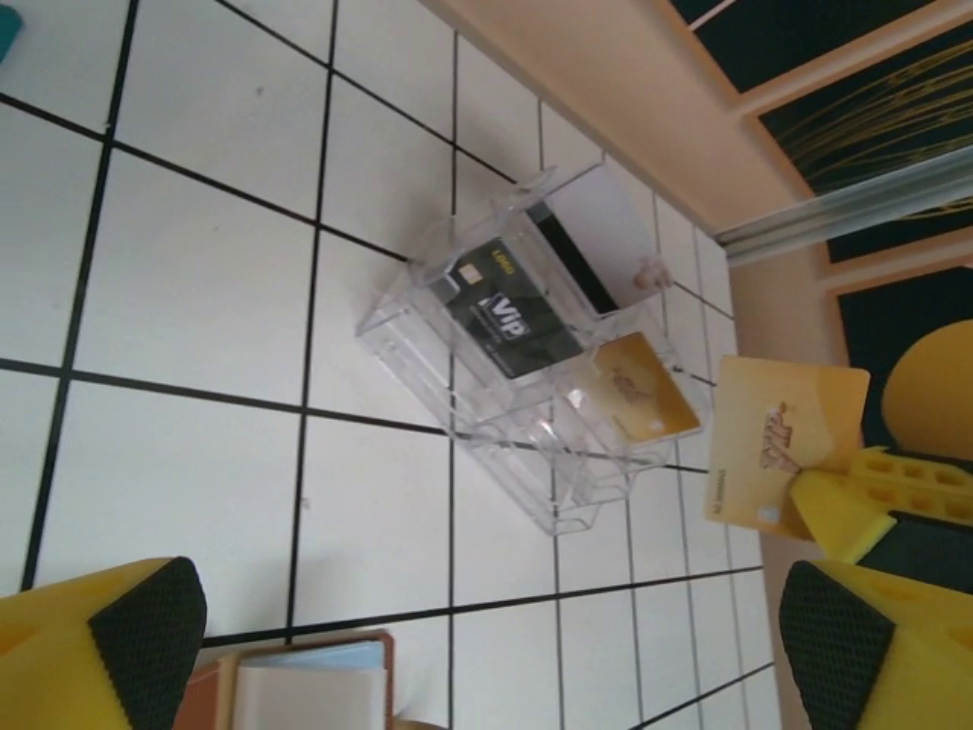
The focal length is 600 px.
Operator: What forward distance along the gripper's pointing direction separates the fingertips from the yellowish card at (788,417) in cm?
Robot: approx. 13.9 cm
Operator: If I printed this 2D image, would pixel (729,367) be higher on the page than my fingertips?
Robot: yes
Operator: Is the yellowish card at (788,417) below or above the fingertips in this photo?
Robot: above
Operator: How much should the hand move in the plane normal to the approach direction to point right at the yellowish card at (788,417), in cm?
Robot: 12.0 cm right, 5.3 cm down
